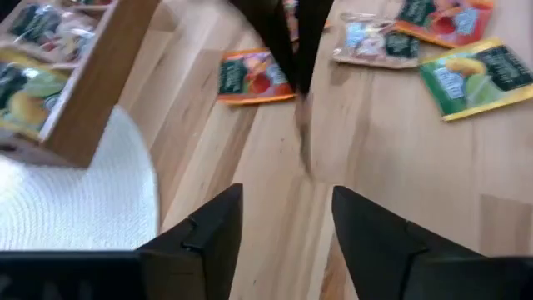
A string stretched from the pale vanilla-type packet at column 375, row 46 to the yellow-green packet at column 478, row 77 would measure 3.5 inches.
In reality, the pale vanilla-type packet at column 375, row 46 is 2.8 inches wide.
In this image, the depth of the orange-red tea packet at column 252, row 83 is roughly 10.1 inches.
